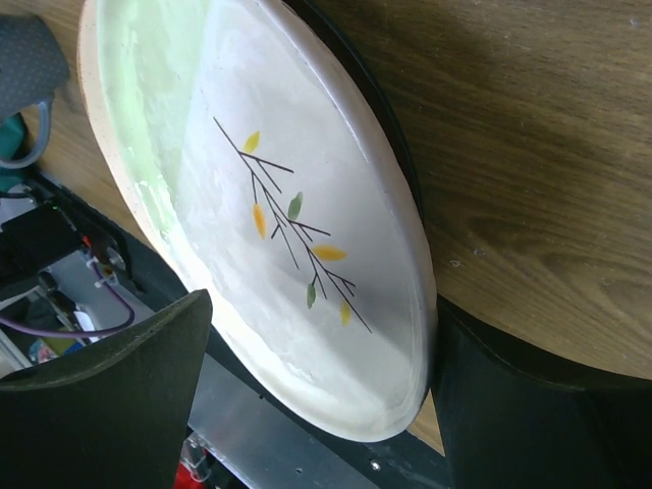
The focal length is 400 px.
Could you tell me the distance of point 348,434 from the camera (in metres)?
0.180

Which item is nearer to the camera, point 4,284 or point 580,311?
point 580,311

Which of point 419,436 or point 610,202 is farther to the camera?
point 419,436

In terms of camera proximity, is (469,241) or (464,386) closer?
(464,386)

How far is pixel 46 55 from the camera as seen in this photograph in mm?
271

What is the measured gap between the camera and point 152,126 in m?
0.183

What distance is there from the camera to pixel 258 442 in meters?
0.536

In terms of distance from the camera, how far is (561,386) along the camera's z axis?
5.9 cm

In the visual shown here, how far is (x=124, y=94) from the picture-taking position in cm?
18.3

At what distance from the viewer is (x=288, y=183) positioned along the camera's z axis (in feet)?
0.438

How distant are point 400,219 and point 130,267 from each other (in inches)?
16.56

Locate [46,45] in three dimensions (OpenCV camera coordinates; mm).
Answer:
(-193, -138, 270)

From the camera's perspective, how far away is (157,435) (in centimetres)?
10.3

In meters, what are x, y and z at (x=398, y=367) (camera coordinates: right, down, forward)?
(0.025, 0.042, 0.140)

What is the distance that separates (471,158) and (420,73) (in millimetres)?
36

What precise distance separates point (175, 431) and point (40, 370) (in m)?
0.048

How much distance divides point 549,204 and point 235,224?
0.401 feet

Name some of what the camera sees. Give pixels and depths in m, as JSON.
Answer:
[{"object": "twig plate", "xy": [295, 224], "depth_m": 0.142}]
